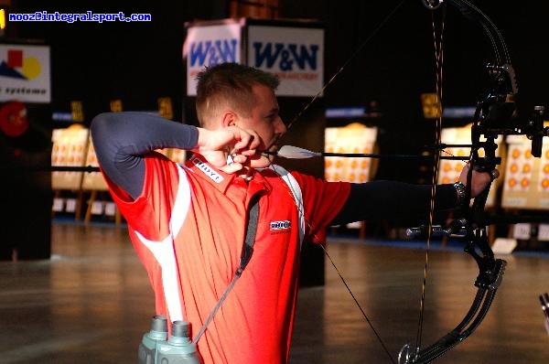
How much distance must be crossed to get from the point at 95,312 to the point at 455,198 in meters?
4.47

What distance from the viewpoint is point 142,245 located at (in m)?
1.94

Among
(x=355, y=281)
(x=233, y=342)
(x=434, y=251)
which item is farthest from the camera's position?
(x=434, y=251)

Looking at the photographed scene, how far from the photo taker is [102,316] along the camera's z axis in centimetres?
617

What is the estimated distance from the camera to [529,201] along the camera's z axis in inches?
444

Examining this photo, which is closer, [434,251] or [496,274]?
[496,274]

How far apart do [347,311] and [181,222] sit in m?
4.66

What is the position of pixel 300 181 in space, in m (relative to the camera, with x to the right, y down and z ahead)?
(0.05, 0.00, 2.08)

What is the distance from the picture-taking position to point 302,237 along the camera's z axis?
2.06 metres

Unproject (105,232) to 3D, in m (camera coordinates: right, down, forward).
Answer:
(-2.07, 0.62, 13.12)

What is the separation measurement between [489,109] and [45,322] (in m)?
4.47

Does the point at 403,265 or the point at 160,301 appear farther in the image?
the point at 403,265

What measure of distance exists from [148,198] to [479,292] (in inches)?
26.6

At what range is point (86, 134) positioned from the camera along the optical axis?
51.4ft

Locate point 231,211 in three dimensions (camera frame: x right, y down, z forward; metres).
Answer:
(-0.08, 0.05, 1.91)

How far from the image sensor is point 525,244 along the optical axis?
11398 millimetres

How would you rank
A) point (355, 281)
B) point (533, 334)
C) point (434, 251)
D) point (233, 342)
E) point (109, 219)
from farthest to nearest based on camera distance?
point (109, 219) > point (434, 251) > point (355, 281) > point (533, 334) > point (233, 342)

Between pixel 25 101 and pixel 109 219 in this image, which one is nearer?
pixel 25 101

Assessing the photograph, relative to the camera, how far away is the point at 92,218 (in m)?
16.0

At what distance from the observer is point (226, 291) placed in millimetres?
1833

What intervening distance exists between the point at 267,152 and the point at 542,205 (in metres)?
9.76

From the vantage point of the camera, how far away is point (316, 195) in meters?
2.11

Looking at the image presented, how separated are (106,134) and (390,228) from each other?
11.0 meters
